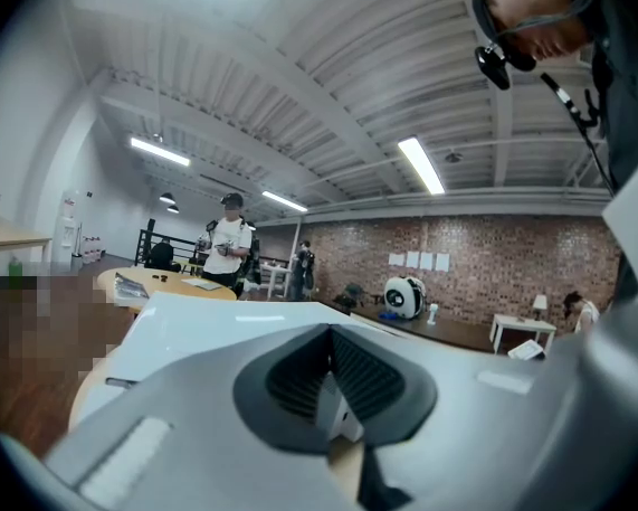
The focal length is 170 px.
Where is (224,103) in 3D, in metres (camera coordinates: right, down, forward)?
(-1.310, -2.012, 1.592)

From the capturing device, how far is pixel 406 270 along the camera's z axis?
2.872m

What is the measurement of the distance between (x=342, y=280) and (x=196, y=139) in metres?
4.268

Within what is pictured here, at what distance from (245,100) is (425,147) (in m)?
2.481

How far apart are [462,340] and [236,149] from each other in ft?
11.295

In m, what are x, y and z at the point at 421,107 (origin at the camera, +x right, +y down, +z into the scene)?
(1.098, -1.574, 1.240)

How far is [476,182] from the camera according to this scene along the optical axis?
6.788 ft

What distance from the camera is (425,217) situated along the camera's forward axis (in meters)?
2.745

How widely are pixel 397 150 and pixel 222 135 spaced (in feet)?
8.644

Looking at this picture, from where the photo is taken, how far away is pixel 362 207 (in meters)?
3.708

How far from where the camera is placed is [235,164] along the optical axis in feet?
10.927

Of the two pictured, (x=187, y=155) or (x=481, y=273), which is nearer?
(x=481, y=273)

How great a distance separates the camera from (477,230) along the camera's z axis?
2081 mm

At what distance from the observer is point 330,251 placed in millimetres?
4355

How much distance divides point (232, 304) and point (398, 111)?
7.471 ft

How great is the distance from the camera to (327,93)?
1347 mm

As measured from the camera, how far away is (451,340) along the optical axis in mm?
867

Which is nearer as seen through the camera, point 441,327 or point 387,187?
point 441,327

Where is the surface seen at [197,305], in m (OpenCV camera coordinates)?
(-0.232, 0.099, 0.280)

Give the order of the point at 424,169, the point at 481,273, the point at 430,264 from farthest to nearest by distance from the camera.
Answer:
the point at 430,264, the point at 481,273, the point at 424,169

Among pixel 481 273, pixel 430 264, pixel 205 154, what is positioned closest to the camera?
pixel 481 273

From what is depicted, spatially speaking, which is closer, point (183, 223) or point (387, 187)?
point (387, 187)

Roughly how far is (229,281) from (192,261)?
1186 mm
